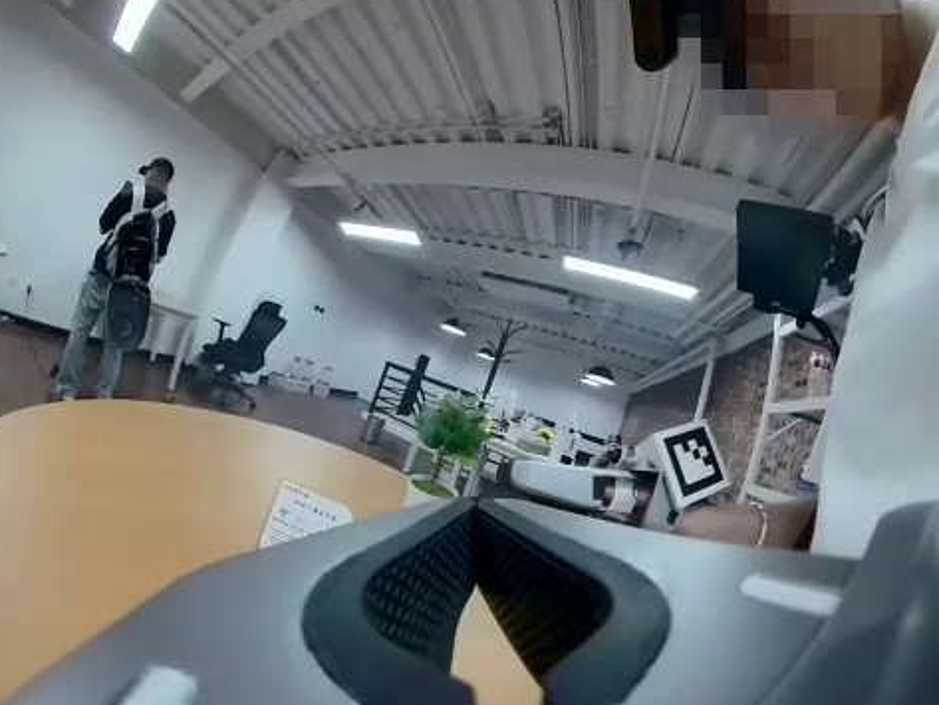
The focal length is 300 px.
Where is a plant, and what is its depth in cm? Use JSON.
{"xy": [451, 425], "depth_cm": 58.7}
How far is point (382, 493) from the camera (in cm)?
70.8
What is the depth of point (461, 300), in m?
5.028
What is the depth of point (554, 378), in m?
4.607
